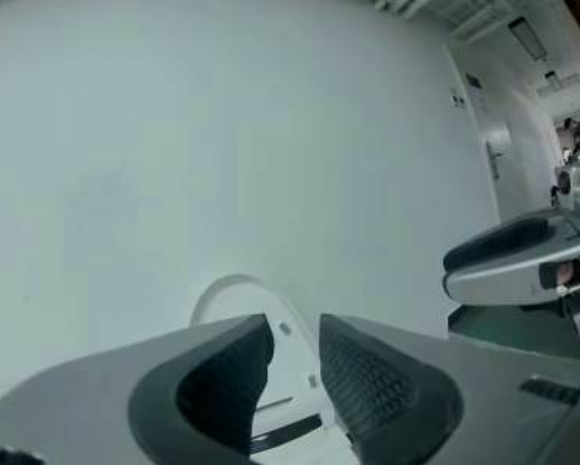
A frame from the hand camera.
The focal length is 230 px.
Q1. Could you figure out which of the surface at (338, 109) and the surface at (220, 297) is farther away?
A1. the surface at (338, 109)

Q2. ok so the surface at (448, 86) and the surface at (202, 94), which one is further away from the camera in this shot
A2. the surface at (448, 86)

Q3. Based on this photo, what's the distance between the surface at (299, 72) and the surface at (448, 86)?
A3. 134.8 centimetres

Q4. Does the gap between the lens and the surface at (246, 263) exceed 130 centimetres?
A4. no

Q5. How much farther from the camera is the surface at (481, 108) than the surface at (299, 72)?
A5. 68.0 centimetres

